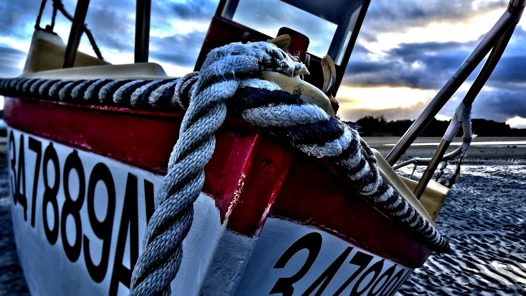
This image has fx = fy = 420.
Query: The length of the white wrapped pole joint at x=459, y=121 is what?
Result: Approx. 0.6 ft
